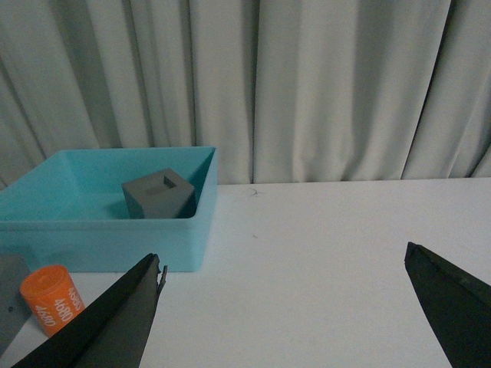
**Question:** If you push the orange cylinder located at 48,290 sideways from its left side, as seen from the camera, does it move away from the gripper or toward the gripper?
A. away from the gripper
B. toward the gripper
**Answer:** B

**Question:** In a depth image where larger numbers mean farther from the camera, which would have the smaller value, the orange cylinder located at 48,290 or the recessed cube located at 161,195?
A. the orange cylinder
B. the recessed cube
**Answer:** A

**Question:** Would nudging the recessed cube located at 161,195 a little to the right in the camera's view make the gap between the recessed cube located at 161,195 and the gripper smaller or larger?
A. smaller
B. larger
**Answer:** A

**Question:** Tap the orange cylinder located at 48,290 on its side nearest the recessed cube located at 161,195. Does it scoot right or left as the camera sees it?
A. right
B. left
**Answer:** B

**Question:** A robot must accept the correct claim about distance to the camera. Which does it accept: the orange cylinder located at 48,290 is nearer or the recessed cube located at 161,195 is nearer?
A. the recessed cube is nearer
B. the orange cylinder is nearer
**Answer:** B

